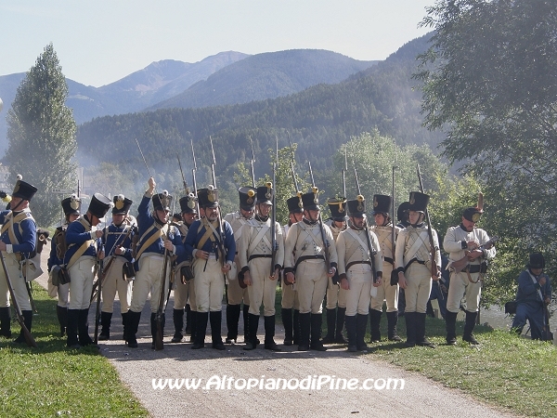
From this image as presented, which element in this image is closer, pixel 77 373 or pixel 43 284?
pixel 77 373

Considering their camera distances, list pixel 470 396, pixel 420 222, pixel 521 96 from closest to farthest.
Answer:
pixel 470 396, pixel 420 222, pixel 521 96

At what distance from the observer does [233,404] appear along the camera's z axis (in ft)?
28.2

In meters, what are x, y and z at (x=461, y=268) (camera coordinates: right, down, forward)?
(3.10, 1.01, 12.88)

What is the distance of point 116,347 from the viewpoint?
1193 cm

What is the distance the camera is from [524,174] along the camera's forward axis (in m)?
20.8

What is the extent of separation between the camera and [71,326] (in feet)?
37.3

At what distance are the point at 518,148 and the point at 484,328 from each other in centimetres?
675

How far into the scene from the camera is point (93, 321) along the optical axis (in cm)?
1484

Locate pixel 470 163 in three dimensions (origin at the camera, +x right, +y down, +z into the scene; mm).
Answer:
(5433, -1276, 21609)

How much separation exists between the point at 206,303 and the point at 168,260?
0.94 meters

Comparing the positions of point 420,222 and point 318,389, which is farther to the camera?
point 420,222

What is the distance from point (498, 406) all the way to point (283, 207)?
17.5 m

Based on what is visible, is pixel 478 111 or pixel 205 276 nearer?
pixel 205 276

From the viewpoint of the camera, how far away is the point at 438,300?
18.6 m

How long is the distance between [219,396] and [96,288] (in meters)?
5.34

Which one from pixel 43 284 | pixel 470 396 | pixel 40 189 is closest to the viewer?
pixel 470 396

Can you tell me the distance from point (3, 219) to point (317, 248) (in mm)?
5114

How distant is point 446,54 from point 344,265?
10338 millimetres

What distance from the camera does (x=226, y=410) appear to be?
838 centimetres

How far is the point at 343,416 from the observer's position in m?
8.23

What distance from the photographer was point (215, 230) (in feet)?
39.4

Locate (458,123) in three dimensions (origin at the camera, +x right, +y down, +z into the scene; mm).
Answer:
(5102, -2439, 21656)
